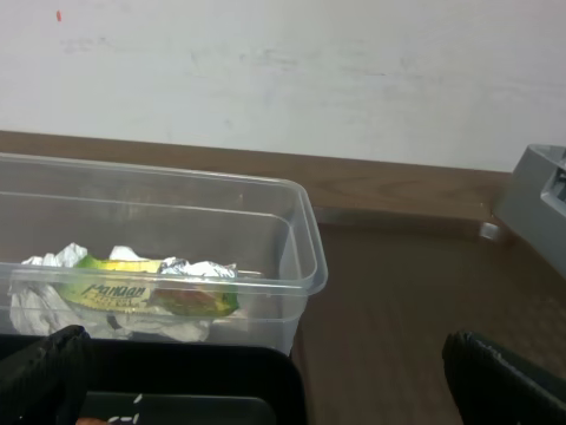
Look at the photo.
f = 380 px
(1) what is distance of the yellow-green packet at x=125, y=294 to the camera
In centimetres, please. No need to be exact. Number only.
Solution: 22
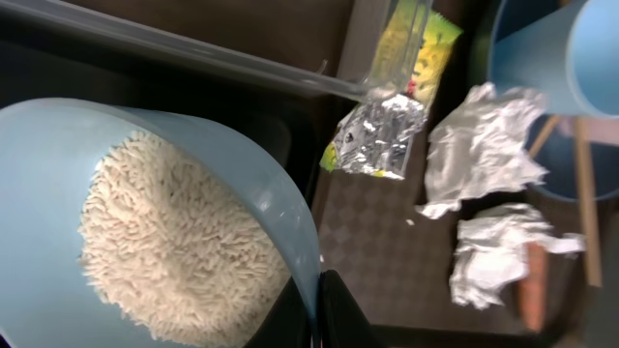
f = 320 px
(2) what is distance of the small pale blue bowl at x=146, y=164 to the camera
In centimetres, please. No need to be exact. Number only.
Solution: 11
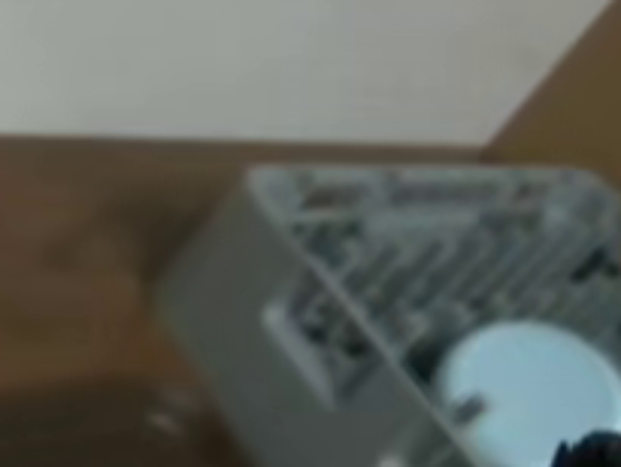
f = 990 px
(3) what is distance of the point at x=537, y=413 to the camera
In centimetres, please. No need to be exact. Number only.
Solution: 56
